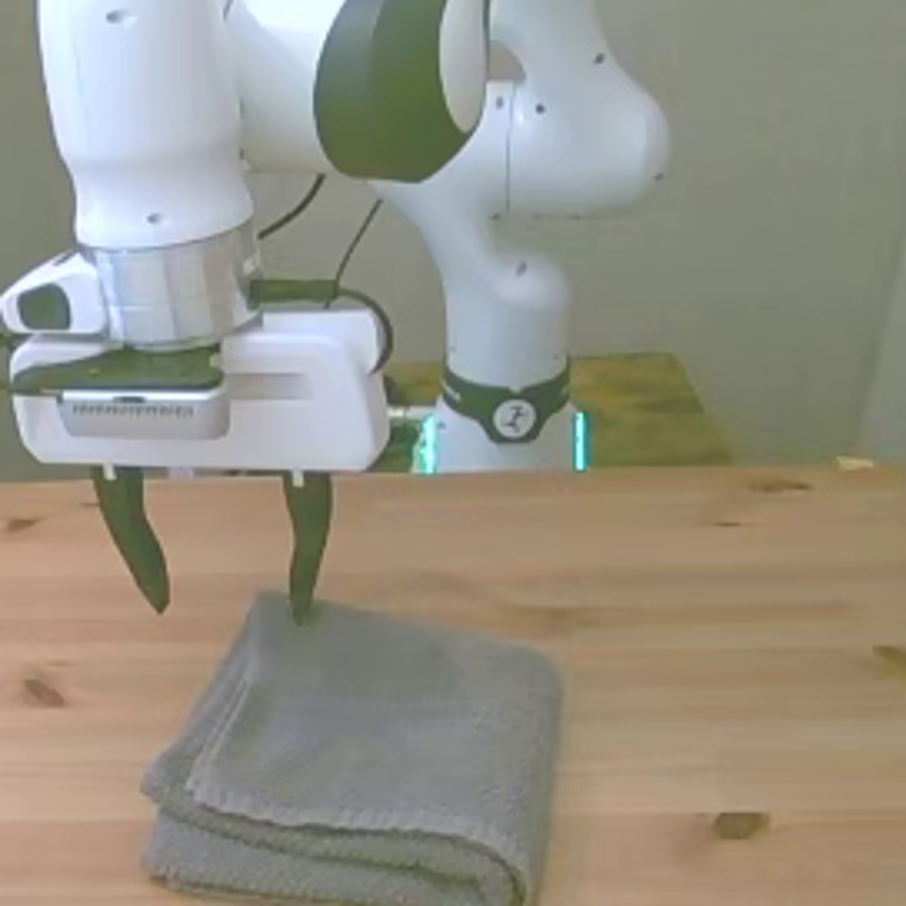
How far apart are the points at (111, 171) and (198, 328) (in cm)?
8.2
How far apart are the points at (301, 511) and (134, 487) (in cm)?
9.7
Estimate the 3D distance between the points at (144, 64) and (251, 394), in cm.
16.5
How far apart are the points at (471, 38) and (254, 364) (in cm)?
18.2
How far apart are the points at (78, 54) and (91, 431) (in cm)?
19.8
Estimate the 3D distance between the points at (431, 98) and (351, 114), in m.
0.037
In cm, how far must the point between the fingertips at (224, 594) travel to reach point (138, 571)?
5.1
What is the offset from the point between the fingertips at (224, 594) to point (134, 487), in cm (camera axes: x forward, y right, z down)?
-3.1, -4.7, -5.9
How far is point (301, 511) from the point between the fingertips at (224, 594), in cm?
8.6
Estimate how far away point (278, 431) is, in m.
0.664
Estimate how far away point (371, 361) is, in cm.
64.7
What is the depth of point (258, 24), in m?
0.619
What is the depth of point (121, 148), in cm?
58.1
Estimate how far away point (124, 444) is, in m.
0.695
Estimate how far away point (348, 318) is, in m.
0.636
